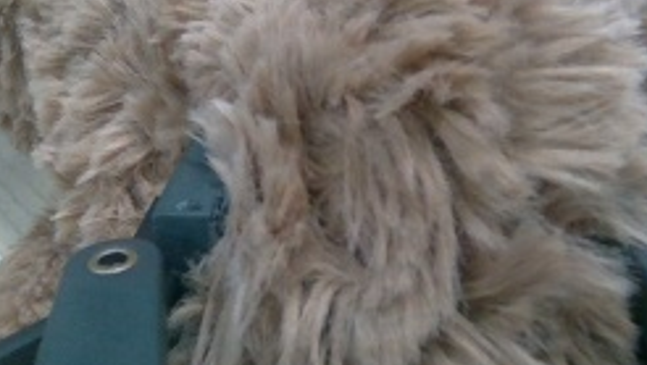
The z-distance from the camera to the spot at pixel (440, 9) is 76 millimetres.
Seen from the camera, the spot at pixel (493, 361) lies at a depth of 67 millimetres.
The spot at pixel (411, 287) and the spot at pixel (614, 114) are 34 millimetres apart.
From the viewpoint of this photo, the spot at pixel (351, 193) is 73 millimetres away.
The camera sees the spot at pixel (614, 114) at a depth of 73 millimetres.
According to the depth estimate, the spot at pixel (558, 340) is 70 millimetres from the camera.
